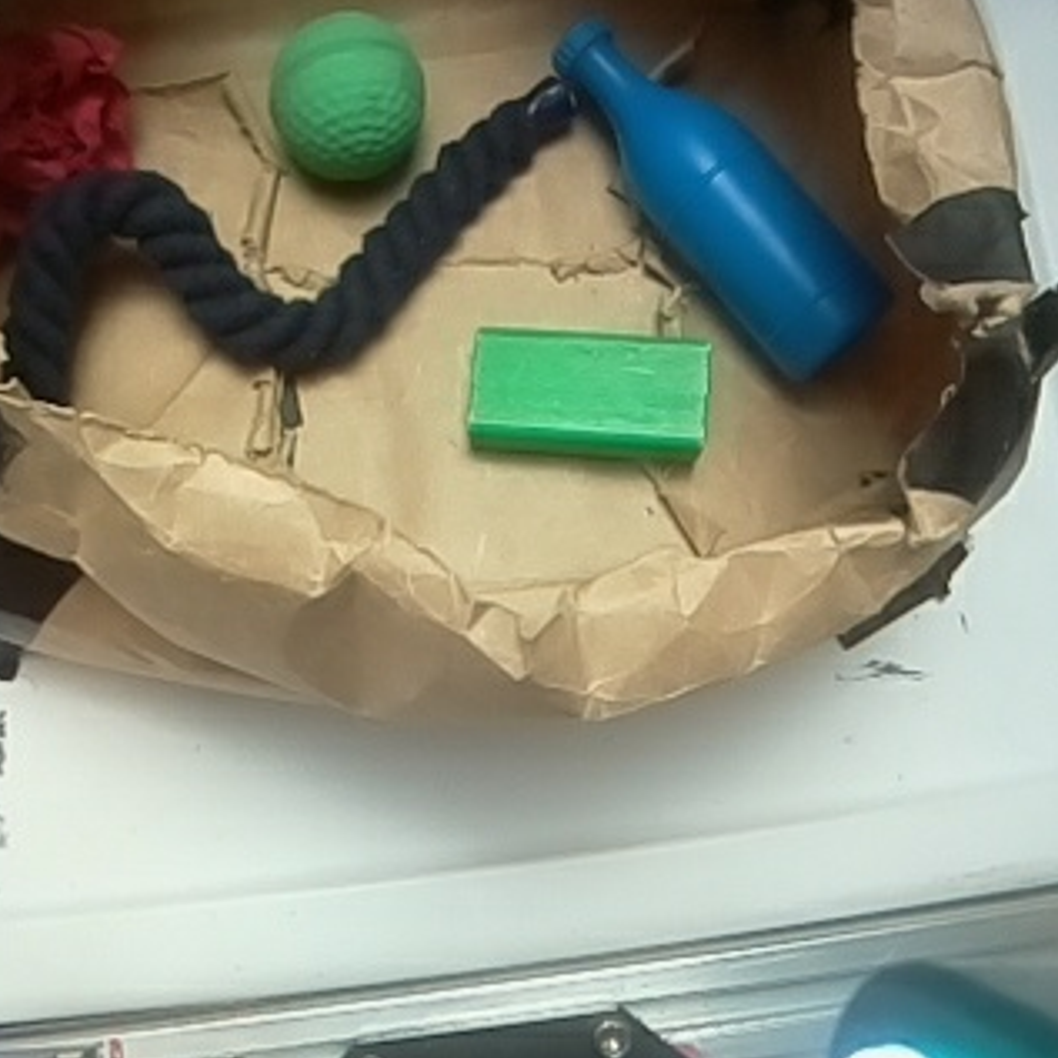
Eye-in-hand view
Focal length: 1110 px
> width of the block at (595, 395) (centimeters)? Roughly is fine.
Around 3 centimeters across.
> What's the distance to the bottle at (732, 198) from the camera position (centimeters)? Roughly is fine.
The bottle at (732, 198) sits about 27 centimeters away.
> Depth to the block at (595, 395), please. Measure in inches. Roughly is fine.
Somewhere near 11 inches.
